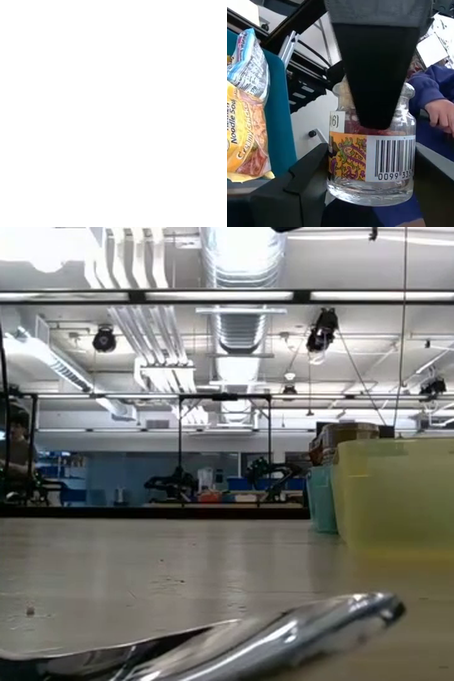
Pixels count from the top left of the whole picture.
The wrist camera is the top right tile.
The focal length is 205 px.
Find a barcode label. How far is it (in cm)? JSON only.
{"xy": [371, 164], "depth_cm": 7.8}
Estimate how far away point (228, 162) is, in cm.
22.7
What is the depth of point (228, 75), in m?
0.286
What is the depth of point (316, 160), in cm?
8.2
